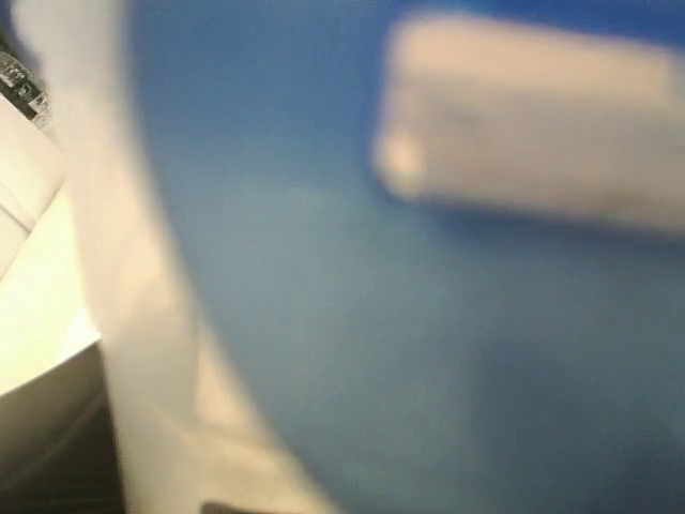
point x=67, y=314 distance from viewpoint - 16.6 in
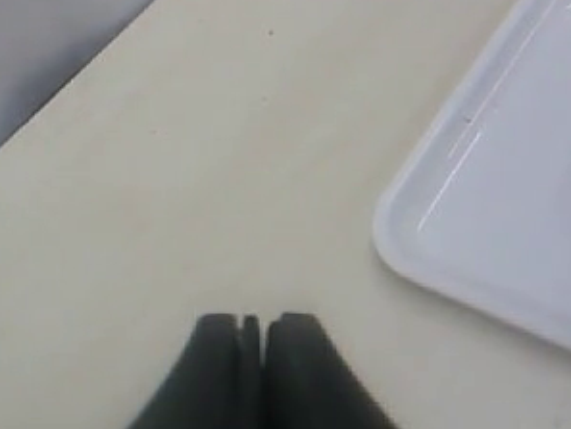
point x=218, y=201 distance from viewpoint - 17.5 in
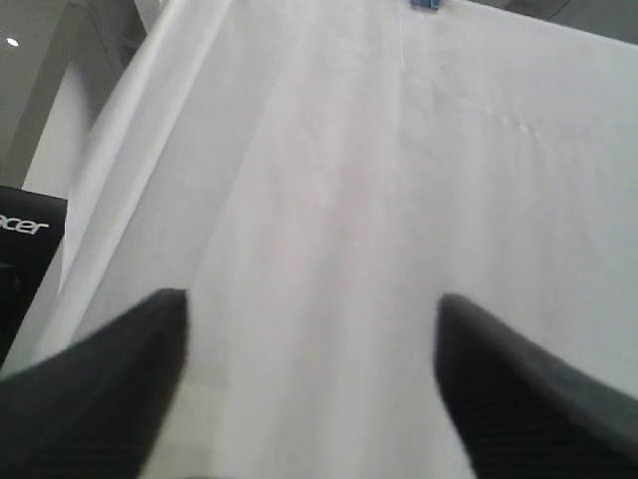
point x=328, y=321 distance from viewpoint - 26.8 in
